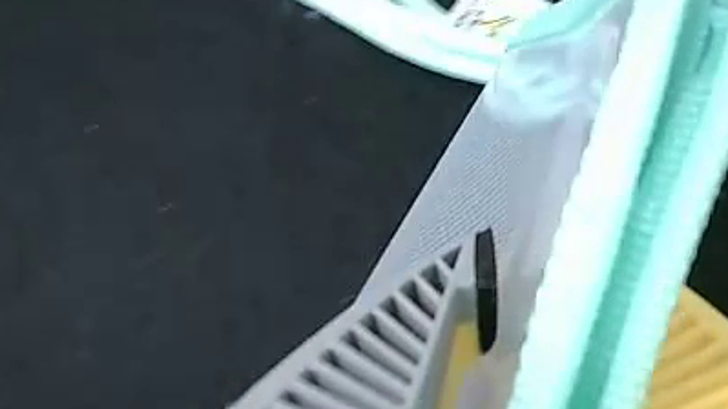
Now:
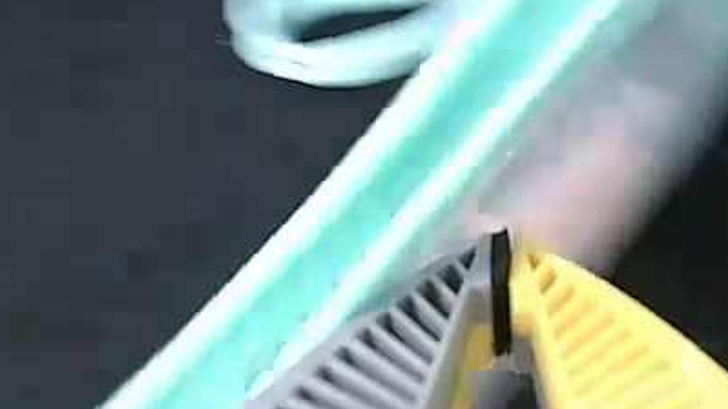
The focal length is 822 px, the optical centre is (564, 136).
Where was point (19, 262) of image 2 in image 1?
out of view
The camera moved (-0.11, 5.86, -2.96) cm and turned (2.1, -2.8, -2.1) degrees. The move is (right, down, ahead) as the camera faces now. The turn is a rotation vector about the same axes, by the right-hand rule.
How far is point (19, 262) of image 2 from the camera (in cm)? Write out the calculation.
In image 1: out of view, so can't triangulate
Depth by eye ~ 28.6 cm
